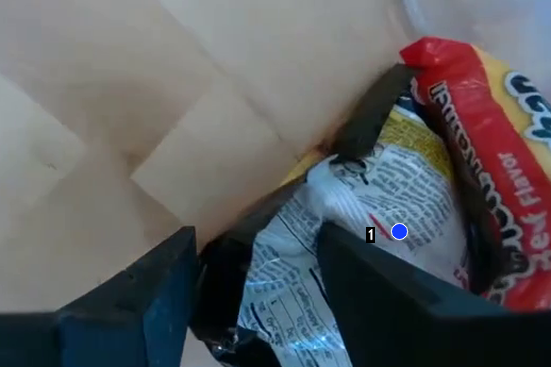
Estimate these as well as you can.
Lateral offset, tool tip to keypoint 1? 0.037 m to the right.
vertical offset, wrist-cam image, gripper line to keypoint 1 0.009 m up.
